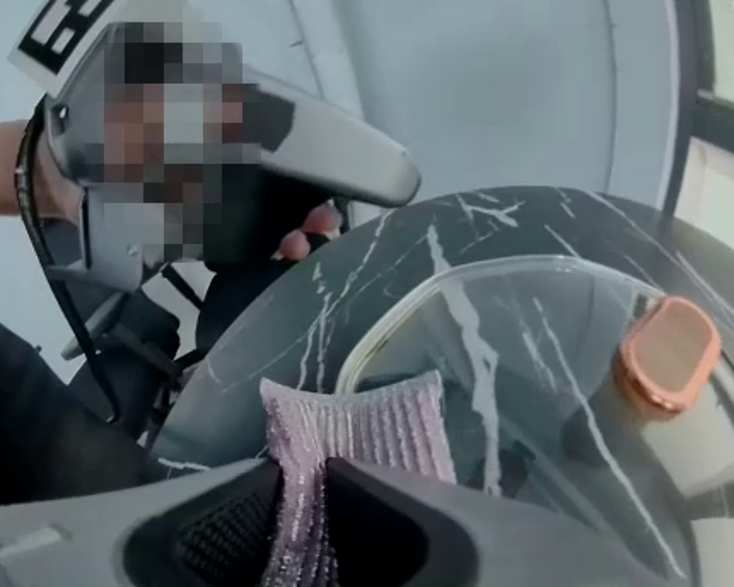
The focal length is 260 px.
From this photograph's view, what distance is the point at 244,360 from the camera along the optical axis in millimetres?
186

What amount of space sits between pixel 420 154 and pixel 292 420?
83.6cm

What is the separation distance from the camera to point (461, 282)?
0.745 feet

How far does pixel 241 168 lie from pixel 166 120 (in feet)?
0.104

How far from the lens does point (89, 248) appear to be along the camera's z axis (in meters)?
0.071

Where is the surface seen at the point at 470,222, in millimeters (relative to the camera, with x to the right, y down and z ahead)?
(129, -89, 321)

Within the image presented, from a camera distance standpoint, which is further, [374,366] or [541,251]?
[541,251]

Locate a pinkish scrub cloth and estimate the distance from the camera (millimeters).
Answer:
(362,424), 118 millimeters

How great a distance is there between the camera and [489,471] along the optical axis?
0.108m

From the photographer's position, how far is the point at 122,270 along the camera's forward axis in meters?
0.079

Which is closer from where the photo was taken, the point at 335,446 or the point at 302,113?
the point at 302,113

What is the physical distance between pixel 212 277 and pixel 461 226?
3.089ft

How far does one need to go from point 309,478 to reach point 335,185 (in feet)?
0.385

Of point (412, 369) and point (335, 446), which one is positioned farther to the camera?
point (412, 369)

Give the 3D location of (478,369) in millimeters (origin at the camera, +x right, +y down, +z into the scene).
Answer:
(72, 46, 157)

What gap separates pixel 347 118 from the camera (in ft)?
0.274

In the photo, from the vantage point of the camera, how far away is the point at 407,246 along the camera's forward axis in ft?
0.971

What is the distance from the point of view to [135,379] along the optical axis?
0.478 metres
